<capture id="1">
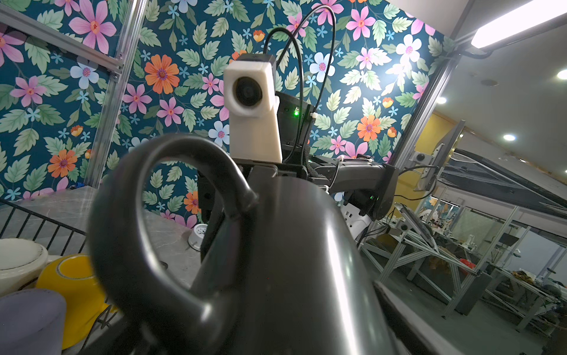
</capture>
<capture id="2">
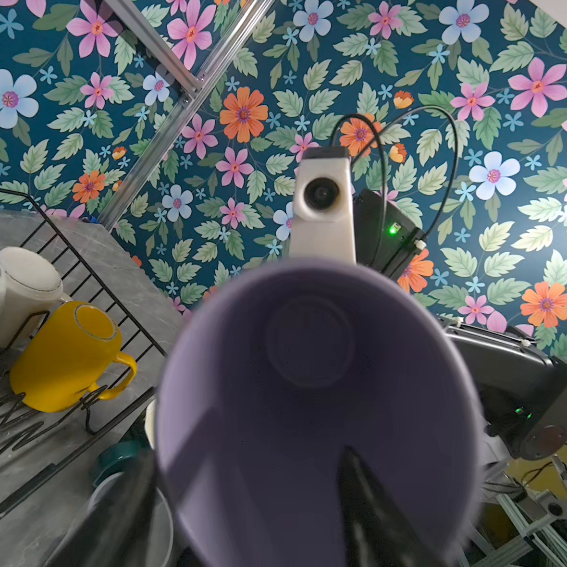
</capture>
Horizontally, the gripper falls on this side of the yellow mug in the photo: right
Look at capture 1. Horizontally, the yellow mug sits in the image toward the left.
